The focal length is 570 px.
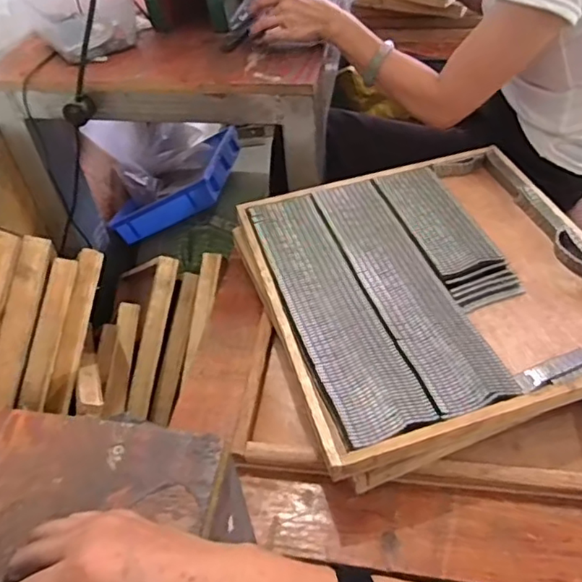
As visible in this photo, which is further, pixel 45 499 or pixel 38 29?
pixel 38 29

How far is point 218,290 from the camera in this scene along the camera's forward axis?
797 mm

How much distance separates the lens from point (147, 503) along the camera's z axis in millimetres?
369

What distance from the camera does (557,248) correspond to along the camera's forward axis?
69.9 centimetres

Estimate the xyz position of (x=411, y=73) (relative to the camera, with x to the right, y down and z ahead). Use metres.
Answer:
(0.172, -0.311, 0.790)

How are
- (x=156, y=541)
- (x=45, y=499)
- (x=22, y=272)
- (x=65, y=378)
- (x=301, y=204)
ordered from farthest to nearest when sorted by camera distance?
(x=301, y=204) > (x=65, y=378) > (x=22, y=272) > (x=45, y=499) > (x=156, y=541)

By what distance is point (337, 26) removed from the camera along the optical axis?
78.9cm

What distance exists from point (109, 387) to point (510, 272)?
1.776 ft

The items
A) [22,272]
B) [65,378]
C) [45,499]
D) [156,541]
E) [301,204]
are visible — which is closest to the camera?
[156,541]

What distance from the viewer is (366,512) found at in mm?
579

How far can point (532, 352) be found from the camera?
61.2cm

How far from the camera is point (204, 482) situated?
37.6 cm

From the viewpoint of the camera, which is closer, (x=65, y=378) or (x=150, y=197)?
(x=65, y=378)

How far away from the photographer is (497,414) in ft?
1.770

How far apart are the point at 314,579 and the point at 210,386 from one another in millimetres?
400

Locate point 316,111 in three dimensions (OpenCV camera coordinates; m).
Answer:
(0.035, -0.249, 0.774)

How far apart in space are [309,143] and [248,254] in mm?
191

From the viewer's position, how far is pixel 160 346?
812 mm

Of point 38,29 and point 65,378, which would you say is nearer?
point 65,378

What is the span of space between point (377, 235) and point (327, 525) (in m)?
0.343

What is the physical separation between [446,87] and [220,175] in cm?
57.6

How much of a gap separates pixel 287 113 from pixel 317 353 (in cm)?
35.3

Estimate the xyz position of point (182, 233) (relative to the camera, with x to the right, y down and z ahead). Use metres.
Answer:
(-0.234, -0.127, 1.228)
